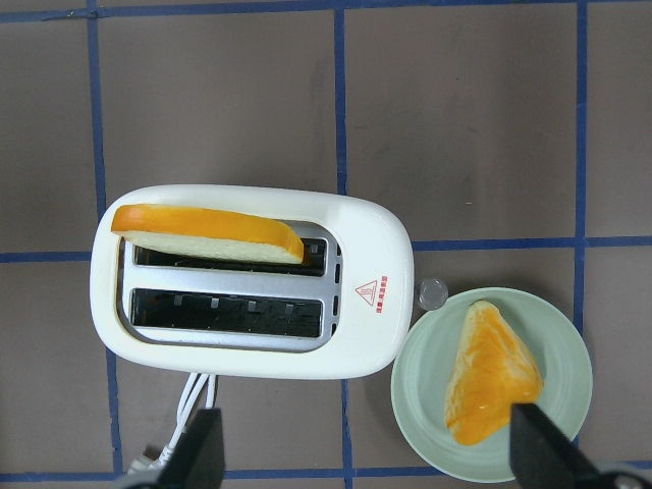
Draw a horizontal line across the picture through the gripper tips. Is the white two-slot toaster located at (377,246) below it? No.
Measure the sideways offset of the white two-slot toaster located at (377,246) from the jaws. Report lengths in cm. Right 2.1 centimeters.
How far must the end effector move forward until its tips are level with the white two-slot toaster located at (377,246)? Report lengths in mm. 163 millimeters.
